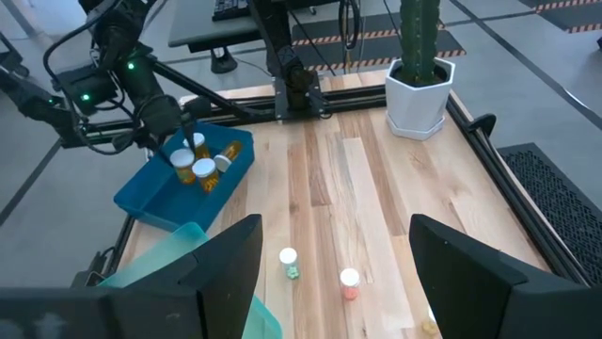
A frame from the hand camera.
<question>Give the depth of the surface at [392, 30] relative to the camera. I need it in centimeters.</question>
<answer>309.6 cm</answer>
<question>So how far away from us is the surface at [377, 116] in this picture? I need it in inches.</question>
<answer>30.9 in</answer>
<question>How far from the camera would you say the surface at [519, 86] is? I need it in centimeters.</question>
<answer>231.9 cm</answer>
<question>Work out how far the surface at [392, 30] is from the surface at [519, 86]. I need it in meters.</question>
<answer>1.334 m</answer>
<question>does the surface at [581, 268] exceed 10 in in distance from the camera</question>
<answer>yep</answer>
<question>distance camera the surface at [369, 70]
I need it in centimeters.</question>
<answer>261.6 cm</answer>
